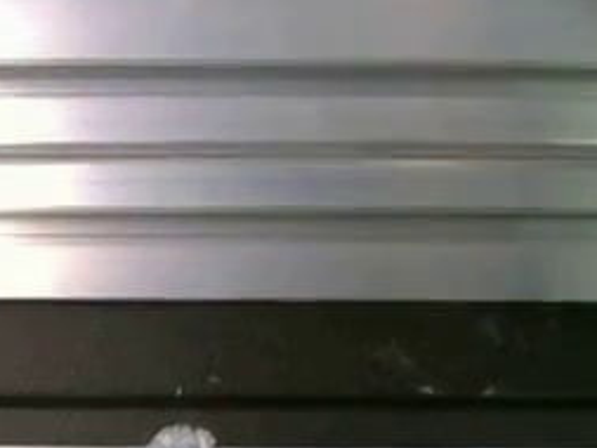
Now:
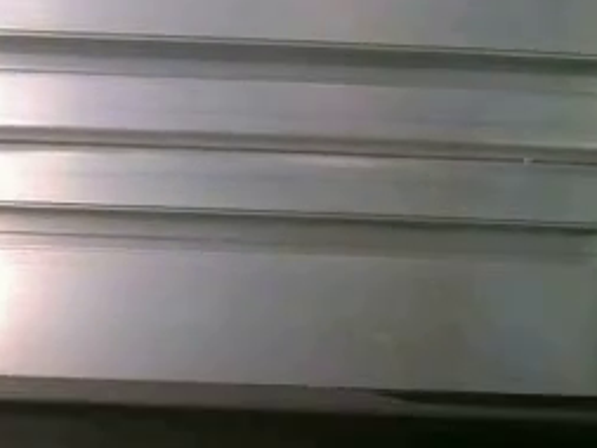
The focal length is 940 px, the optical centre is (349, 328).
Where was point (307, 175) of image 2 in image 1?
[446, 174]
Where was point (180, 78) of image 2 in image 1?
[337, 94]
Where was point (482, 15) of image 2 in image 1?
[593, 33]
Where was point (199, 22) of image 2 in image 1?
[352, 45]
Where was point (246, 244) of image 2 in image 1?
[395, 234]
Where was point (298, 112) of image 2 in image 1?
[437, 120]
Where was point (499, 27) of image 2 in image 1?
out of view
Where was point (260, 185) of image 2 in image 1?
[406, 183]
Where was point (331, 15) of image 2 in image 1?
[465, 37]
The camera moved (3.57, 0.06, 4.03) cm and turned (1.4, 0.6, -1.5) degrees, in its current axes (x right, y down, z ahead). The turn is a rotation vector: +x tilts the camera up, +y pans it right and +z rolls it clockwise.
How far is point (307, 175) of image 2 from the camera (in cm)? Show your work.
Match in image 1: (446, 174)
Lens distortion: small
Corrected for the turn = (446, 174) rotated by (-1.4, -0.6, 1.5) degrees = (439, 200)
Shift in x = 439 - 307 = 132 px
Pixels from centre = 439 - 349 = 90 px
Depth = (focal length * move right - pixels from centre * move ahead) / shift = (940 * 3.57 - 90 * 4.03) / 132 = (3355.8 - 362.7) / 132 = 2993.1 / 132 = 22.7 cm
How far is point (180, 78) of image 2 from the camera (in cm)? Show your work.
Match in image 1: (337, 94)
Lens distortion: small
Corrected for the turn = (337, 94) rotated by (-1.4, -0.6, 1.5) degrees = (333, 118)
Shift in x = 333 - 180 = 153 px
Pixels from centre = 333 - 349 = -16 px
Depth = (focal length * move right - pixels from centre * move ahead) / shift = (940 * 3.57 - (-16) * 4.03) / 153 = (3355.8 - (-64.48)) / 153 = 3420.28 / 153 = 22.4 cm
